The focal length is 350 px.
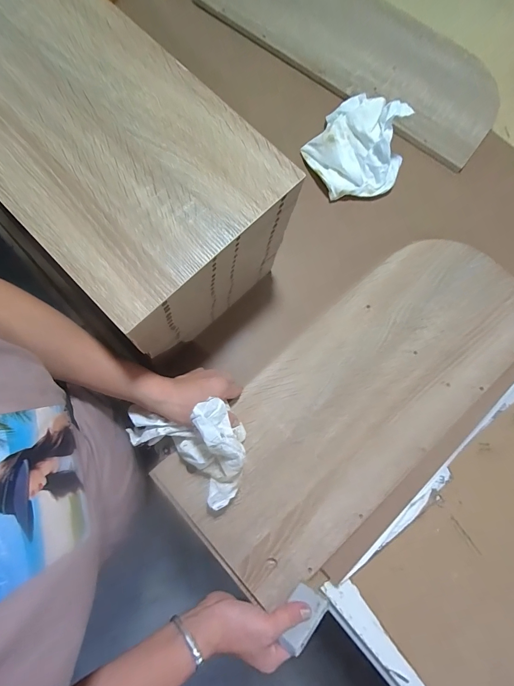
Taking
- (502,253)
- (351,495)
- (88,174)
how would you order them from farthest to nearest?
(502,253)
(351,495)
(88,174)

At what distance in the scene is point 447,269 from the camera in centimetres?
56.8

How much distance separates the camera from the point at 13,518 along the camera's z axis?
0.676ft

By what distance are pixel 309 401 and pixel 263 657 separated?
0.975ft

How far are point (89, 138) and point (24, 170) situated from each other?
7.1 cm

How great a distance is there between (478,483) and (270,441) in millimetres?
329

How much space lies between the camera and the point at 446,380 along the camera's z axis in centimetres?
52.8

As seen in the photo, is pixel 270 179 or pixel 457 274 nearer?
pixel 270 179

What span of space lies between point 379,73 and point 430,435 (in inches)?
24.47

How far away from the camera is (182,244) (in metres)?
0.321

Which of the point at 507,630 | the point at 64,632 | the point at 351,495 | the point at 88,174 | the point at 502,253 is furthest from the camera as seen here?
the point at 502,253

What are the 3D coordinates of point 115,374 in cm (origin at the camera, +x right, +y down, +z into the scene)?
(-15.7, 3.5, 36.4)

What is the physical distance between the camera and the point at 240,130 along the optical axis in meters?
0.351

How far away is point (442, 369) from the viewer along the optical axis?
20.93 inches

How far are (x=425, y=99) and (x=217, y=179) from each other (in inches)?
20.62

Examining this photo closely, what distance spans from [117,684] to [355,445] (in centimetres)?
37.4

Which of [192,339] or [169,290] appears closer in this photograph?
[169,290]

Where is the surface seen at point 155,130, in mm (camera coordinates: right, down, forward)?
(-105, -214, 346)

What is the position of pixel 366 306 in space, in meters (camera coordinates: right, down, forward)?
(0.160, -0.053, 0.539)

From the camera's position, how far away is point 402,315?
1.789 ft

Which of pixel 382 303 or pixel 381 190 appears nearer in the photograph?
pixel 382 303

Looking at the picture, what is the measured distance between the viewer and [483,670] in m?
0.522

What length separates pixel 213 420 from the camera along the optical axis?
1.306 ft
